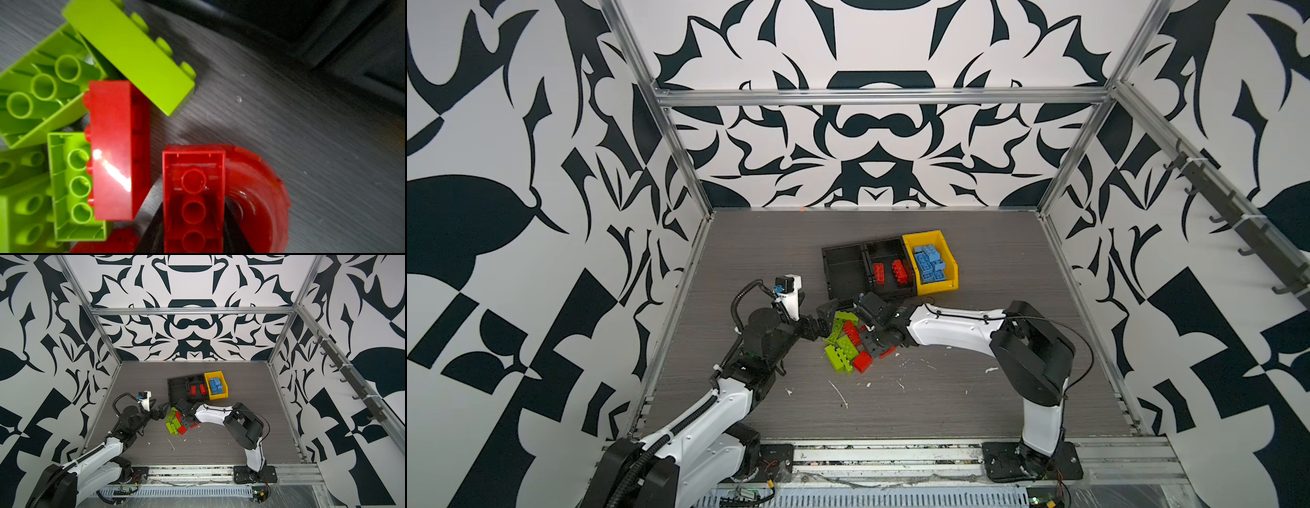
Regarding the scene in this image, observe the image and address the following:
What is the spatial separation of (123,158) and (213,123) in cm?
5.8

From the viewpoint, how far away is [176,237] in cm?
7.1

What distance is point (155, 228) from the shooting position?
0.070m

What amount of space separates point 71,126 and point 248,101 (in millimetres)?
122

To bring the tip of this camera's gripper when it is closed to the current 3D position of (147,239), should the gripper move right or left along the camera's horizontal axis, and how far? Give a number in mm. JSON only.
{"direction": "left", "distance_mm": 20}

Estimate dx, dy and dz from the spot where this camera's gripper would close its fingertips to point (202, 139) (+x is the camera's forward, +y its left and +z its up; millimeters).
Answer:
(5, -7, 42)

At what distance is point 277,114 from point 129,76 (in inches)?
3.73

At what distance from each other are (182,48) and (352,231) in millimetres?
176

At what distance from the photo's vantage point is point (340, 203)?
0.342 feet

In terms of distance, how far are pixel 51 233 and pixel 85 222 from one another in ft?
0.084

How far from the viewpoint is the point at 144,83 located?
66mm

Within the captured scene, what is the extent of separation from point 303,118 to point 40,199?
17.1cm

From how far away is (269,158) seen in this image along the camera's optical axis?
0.101 metres

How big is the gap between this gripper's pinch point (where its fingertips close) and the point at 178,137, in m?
0.045

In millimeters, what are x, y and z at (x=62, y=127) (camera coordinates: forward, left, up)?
(92, 85, 0)

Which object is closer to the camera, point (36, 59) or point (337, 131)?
point (36, 59)

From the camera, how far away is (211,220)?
7.8cm

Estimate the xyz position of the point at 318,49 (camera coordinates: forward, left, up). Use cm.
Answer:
(6.0, -5.3, 3.1)

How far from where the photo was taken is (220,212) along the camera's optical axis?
74 millimetres

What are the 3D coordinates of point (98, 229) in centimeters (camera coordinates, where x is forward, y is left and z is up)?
(9.4, 6.3, -6.3)

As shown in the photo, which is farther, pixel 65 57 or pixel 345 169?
pixel 345 169

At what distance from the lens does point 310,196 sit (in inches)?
4.07

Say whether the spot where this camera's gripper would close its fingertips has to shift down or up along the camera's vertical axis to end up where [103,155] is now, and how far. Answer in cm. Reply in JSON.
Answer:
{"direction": "up", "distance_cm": 3.8}

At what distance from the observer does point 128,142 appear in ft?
0.223
